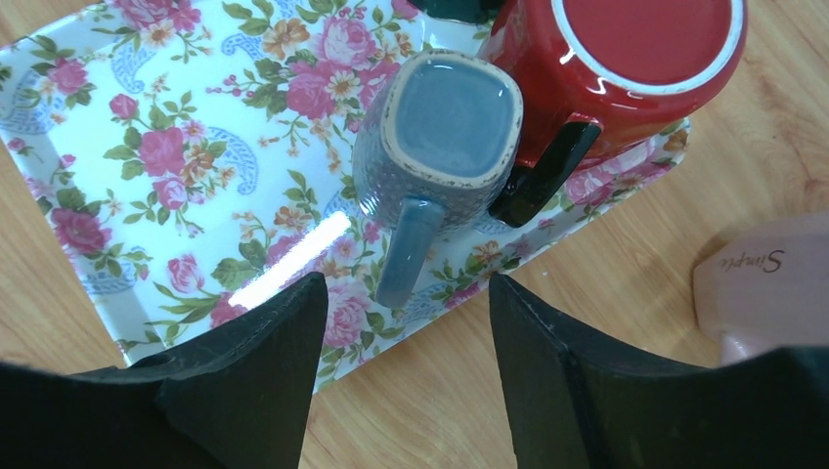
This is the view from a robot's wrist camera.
Would a robot that believes the grey-blue mug @ x=433, y=156 is further left than the red mug @ x=617, y=63 in this view be mistaken?
No.

Is the pixel column number of the floral tray @ x=182, y=105 higher than that of the image's centre column?
No.

If the image were mirrored left-to-right, which side would the red mug @ x=617, y=63 be on relative to the grey-blue mug @ x=433, y=156, right or left?
Left.

Would swinging the camera left bring the floral tray @ x=182, y=105 closer to the middle of the image?
Yes.

